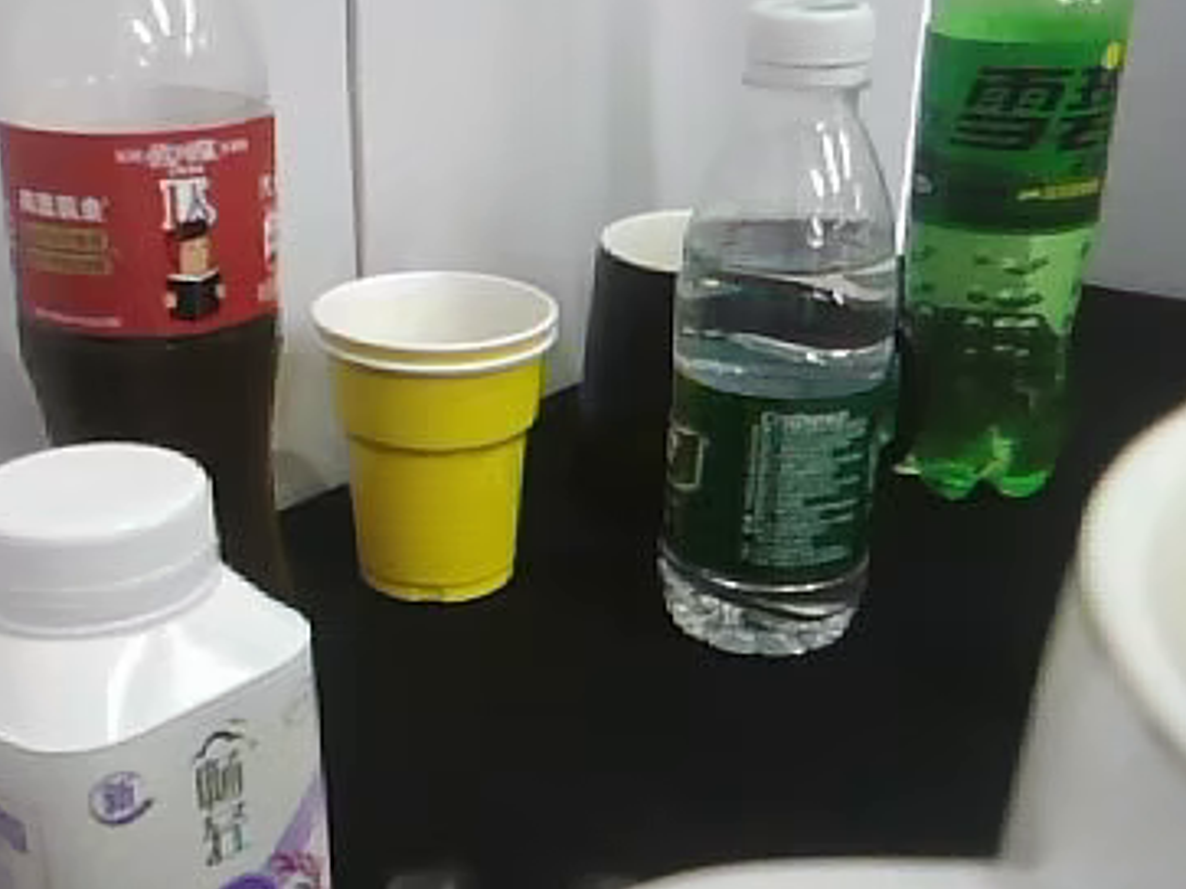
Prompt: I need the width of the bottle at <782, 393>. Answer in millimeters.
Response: I'd estimate 55 millimeters.

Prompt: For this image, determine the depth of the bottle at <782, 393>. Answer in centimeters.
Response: About 41.9 centimeters from the camera.

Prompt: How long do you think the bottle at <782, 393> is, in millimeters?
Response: I'd guess 171 millimeters.

